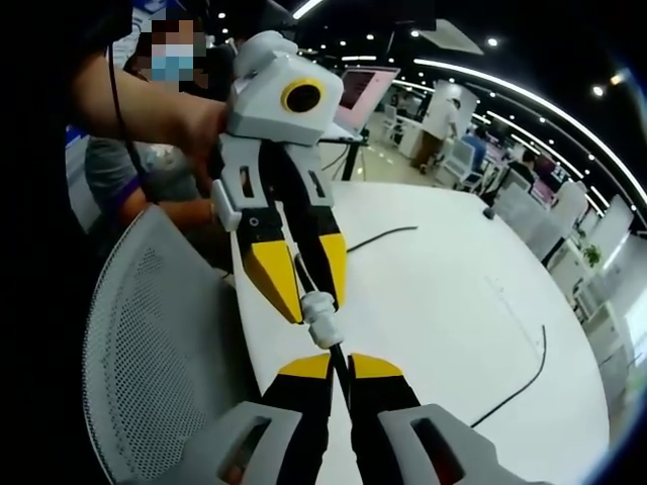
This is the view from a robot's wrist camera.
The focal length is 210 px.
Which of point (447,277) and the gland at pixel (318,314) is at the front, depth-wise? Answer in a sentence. Weighing point (447,277) against the gland at pixel (318,314) for camera distance, the nearer is the gland at pixel (318,314).
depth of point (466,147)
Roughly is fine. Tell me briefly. The z-distance from the camera to point (466,147) is 209 cm.
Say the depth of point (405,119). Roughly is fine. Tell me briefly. The z-distance from the camera to point (405,119) is 349 cm.
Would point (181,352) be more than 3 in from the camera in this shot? yes
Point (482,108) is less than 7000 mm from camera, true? yes
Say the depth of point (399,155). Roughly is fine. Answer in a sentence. Relative to the camera, point (399,155) sits at a depth of 370 cm.
